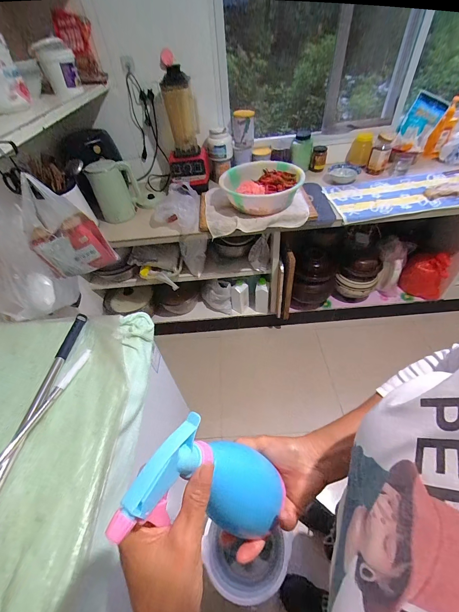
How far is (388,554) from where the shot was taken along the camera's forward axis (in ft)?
0.558

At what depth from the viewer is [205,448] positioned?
23.8 centimetres

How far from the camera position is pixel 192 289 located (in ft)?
4.970

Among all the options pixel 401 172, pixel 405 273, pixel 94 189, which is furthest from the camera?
pixel 405 273

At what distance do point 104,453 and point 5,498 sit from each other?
0.169 m

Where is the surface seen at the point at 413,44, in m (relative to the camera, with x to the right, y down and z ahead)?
(0.984, -1.400, 1.419)

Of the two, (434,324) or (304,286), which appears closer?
(304,286)

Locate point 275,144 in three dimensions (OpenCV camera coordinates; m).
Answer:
(0.234, -0.827, 1.357)

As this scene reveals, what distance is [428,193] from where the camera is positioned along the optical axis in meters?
1.157

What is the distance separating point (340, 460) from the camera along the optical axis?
315 millimetres

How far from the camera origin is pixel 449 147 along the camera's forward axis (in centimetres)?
134.9

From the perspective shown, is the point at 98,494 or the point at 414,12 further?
the point at 414,12

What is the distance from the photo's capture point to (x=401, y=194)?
46.41 inches

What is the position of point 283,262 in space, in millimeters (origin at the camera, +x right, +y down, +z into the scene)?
(273, -218, 1341)

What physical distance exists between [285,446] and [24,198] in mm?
827

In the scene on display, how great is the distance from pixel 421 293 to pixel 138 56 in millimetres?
1804

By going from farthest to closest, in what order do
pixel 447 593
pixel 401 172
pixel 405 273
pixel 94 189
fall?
1. pixel 405 273
2. pixel 401 172
3. pixel 94 189
4. pixel 447 593

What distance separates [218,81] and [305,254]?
870 millimetres

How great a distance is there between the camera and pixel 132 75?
1.063 metres

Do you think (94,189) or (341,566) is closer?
(341,566)

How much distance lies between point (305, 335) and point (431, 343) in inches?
27.33

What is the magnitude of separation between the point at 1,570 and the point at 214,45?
1541mm

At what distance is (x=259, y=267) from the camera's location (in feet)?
4.574
